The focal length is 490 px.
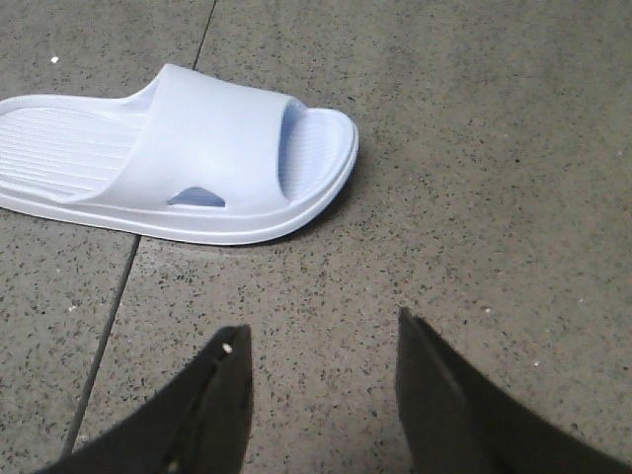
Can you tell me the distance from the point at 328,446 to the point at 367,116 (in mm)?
226

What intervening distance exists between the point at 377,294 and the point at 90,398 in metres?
0.15

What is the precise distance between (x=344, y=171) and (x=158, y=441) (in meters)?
0.23

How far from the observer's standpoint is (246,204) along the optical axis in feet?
0.88

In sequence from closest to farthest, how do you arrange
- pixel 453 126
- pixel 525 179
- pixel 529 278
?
pixel 529 278, pixel 525 179, pixel 453 126

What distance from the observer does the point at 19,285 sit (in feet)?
0.88

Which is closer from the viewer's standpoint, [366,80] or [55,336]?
[55,336]

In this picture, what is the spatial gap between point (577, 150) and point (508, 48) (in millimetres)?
118

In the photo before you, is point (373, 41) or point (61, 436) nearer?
point (61, 436)

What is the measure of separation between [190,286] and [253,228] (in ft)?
0.15

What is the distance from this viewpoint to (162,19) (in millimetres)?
421

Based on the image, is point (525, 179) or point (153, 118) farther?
point (525, 179)

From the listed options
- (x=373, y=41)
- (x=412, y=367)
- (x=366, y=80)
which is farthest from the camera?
(x=373, y=41)

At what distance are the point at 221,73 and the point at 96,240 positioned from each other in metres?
0.17

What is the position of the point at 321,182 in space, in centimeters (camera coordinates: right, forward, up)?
(0.5, 28.2, 2.5)

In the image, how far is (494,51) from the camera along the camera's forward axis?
402mm

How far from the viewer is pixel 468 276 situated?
0.28 m

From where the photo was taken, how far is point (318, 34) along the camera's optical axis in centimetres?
41.2

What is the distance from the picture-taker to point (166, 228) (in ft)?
0.92

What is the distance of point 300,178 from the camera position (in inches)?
11.48

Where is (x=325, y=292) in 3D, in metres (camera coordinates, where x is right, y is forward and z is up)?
(0.007, 0.269, -0.037)

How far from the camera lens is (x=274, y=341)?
252 mm

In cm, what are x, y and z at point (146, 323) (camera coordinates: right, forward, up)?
(-8.7, 25.6, -5.1)
